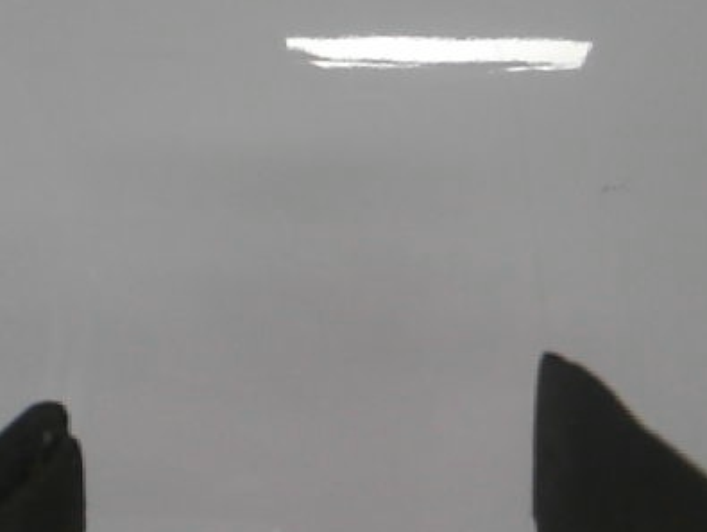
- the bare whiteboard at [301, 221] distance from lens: 0.368 m
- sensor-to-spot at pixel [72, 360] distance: 0.383 m
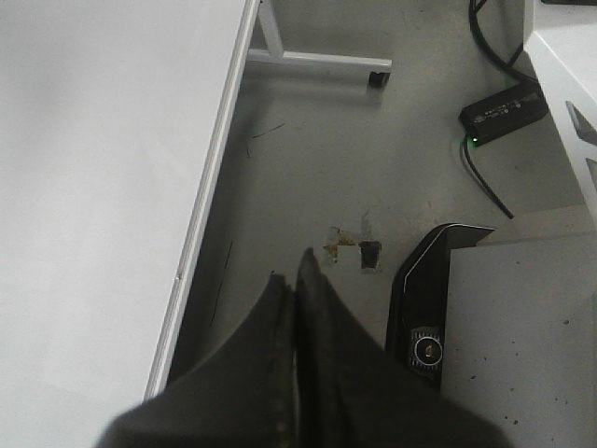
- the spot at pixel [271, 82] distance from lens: 1.214 m
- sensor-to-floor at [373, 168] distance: 1.113 m
